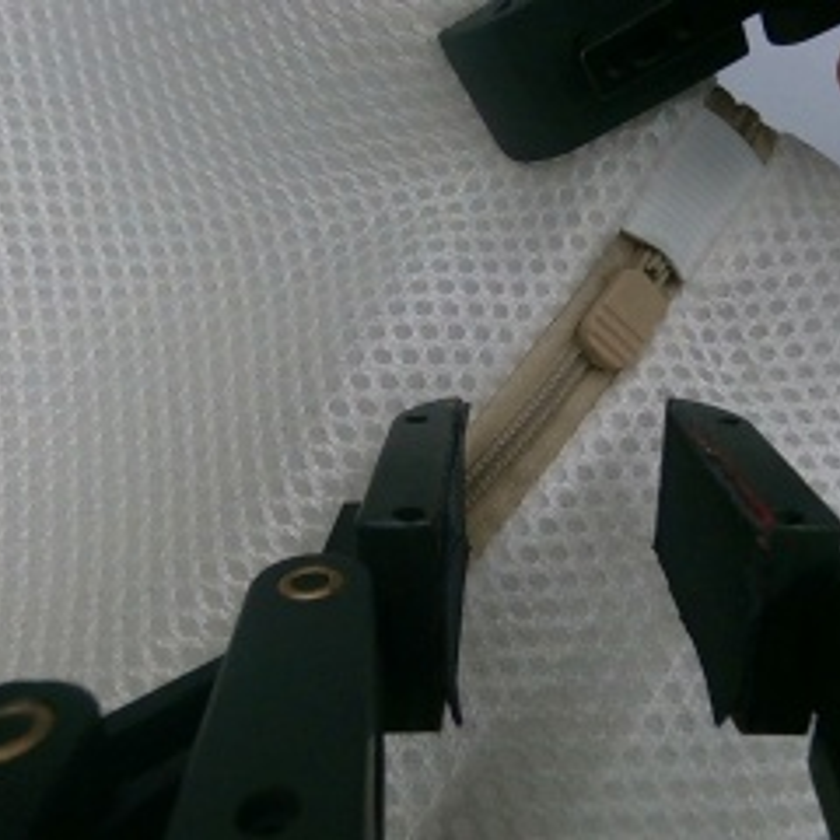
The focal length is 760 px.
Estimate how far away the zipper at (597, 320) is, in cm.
13.1
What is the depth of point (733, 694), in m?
0.076
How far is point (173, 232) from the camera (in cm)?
14.2
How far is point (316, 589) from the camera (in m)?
0.071
